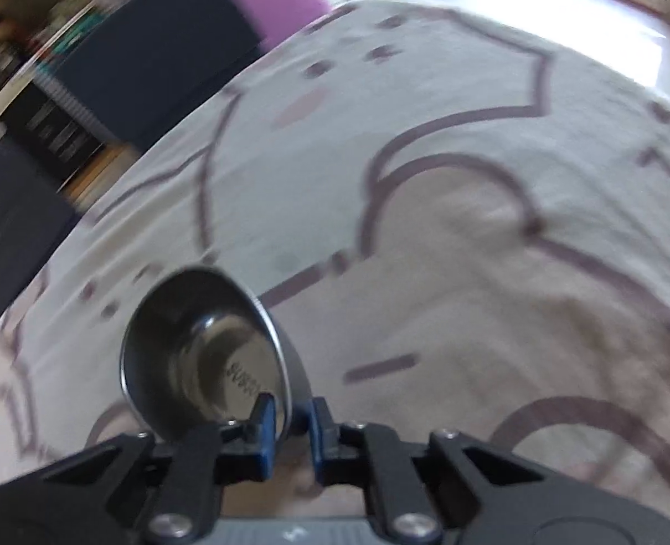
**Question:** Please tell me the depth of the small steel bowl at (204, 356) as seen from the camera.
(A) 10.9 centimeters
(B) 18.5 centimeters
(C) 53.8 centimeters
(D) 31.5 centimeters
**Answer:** B

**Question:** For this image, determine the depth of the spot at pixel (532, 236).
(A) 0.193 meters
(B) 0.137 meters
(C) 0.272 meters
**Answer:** A

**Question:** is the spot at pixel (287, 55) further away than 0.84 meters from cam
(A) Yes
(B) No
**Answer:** B

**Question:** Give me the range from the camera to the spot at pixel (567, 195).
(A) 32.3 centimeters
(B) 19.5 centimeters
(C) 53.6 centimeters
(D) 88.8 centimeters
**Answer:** B

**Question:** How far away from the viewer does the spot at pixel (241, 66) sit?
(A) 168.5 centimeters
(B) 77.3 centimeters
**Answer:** B

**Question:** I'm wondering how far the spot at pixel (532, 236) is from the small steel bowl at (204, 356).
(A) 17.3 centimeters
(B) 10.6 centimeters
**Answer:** A

